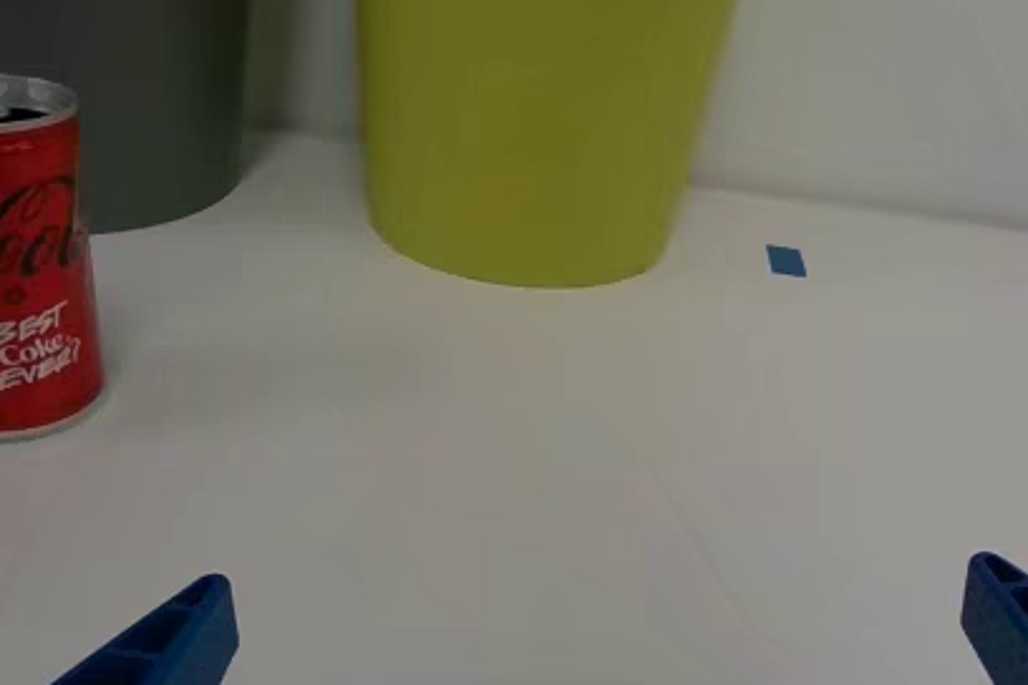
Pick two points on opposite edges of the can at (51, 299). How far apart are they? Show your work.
True size ≈ 10.9 cm
Endpoints: (51, 81), (51, 429)
Size in the image = 429 - 81 = 348 px
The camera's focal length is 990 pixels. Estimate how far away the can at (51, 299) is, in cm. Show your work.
Depth = focal length × true size / size in the image = 990 × 10.9 / 348 = 31.0 cm
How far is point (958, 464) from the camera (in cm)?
37.5
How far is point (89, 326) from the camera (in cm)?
31.7
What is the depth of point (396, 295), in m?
0.435
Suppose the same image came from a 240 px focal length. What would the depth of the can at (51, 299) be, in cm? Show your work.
Depth = focal length × true size / size in the image = 240 × 10.9 / 348 = 7.5 cm
